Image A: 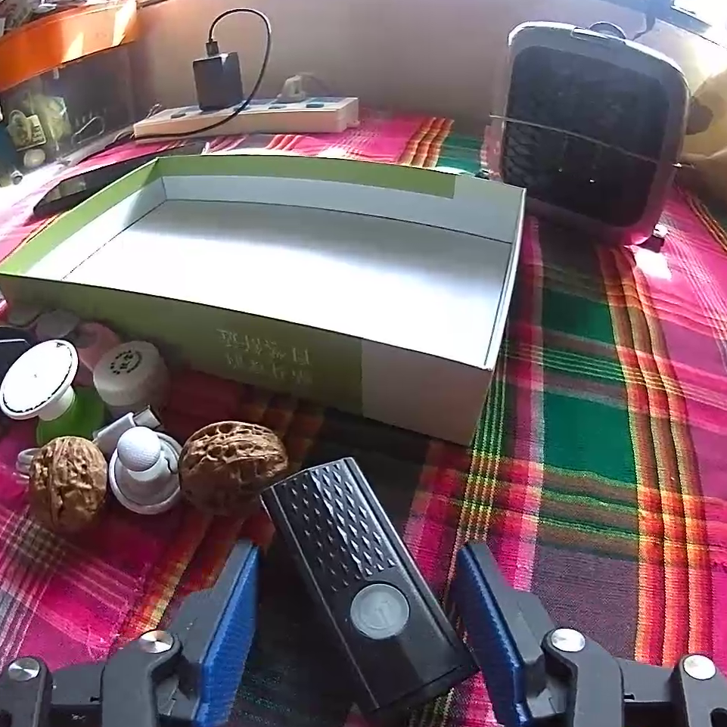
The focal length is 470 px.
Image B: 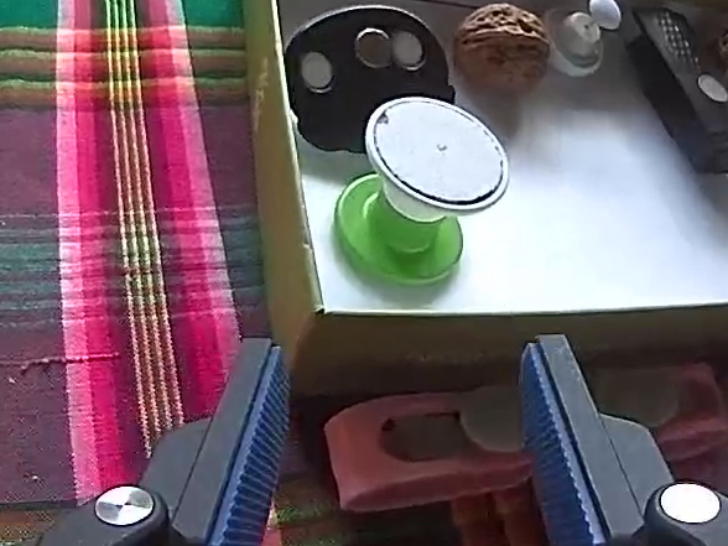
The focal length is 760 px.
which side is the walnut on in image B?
Right.
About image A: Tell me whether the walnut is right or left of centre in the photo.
Left.
